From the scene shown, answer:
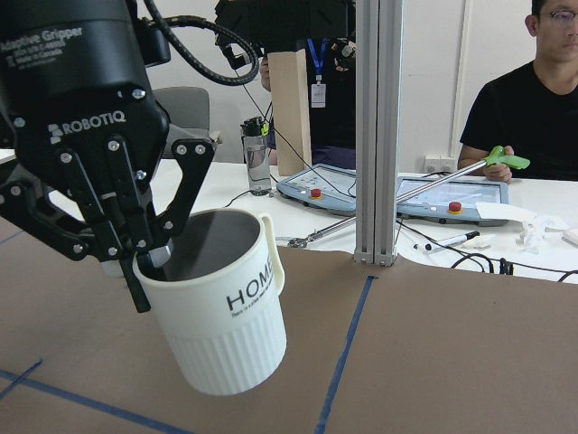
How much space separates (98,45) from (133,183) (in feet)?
0.244

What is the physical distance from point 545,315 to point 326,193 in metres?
0.680

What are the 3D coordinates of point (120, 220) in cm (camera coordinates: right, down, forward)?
(-10.1, 0.3, 25.0)

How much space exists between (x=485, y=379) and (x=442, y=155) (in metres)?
2.170

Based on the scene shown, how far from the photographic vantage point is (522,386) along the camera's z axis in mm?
480

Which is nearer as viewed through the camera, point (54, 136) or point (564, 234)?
point (54, 136)

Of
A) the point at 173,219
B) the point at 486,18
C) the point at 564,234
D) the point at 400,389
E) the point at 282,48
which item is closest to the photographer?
the point at 173,219

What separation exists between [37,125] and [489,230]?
984 millimetres

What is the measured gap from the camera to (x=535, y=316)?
58.1 centimetres

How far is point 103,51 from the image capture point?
0.696 ft

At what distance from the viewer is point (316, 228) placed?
42.18 inches

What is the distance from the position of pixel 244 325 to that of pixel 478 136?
1.408 metres

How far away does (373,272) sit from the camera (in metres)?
0.701

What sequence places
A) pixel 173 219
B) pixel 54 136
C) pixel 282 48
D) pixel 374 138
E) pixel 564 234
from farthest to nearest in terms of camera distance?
pixel 282 48, pixel 564 234, pixel 374 138, pixel 173 219, pixel 54 136

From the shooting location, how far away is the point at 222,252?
308 millimetres

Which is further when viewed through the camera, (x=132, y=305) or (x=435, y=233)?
(x=435, y=233)

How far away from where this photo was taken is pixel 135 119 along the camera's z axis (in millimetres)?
230

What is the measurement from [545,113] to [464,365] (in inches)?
43.96

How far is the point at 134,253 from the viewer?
0.262m

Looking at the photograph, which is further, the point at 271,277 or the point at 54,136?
the point at 271,277

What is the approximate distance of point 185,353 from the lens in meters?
0.258

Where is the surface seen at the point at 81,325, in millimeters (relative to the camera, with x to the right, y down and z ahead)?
(-320, 168, 640)

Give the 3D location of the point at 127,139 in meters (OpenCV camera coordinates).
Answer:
(-0.091, -0.042, 0.233)
